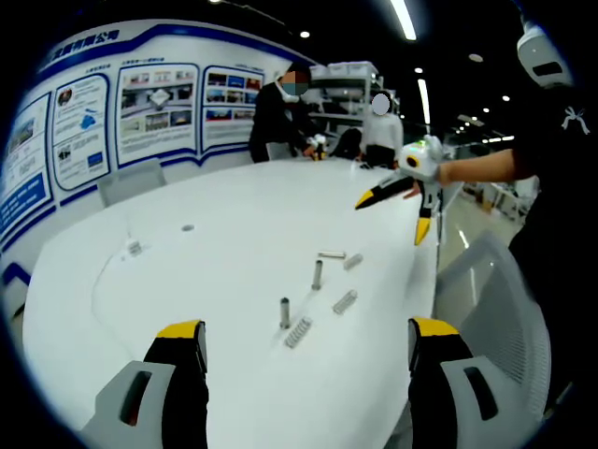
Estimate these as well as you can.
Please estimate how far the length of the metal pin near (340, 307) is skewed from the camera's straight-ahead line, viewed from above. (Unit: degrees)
44
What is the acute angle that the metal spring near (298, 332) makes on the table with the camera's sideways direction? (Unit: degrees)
59
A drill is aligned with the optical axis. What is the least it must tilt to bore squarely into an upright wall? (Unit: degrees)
28
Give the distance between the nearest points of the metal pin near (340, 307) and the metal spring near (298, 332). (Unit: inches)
2
